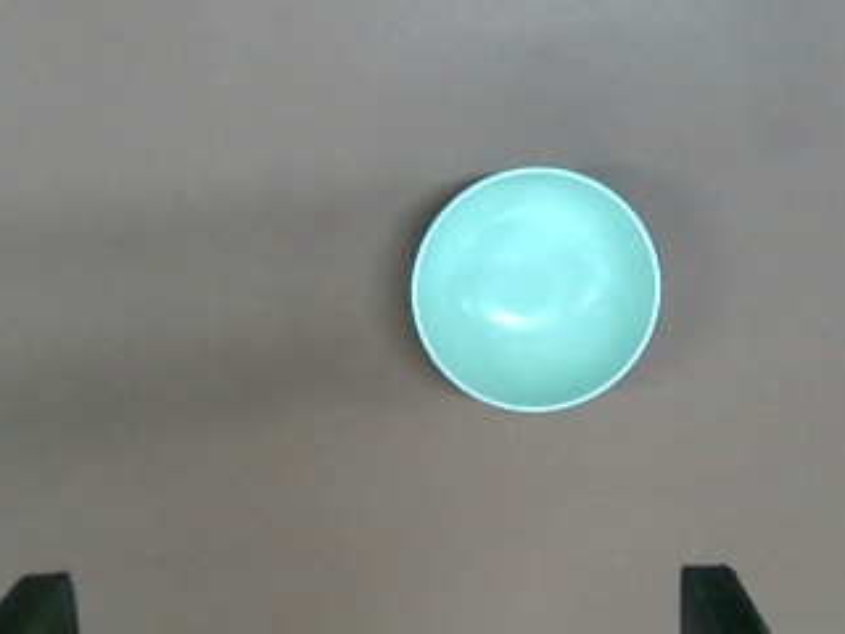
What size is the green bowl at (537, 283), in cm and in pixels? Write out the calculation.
Real span ≈ 13.6 cm
Edges: (413, 289), (658, 289)
Apparent span = 658 − 413 = 245 px
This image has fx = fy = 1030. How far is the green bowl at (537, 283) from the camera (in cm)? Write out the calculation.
Depth = focal length × real span ÷ apparent span = 1030 × 13.6 ÷ 245 = 57.2 cm
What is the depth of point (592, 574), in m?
0.628
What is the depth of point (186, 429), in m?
0.609
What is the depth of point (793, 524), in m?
0.625
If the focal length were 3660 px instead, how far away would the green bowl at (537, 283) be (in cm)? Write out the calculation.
Depth = focal length × real span ÷ apparent span = 3660 × 13.6 ÷ 245 = 203.2 cm
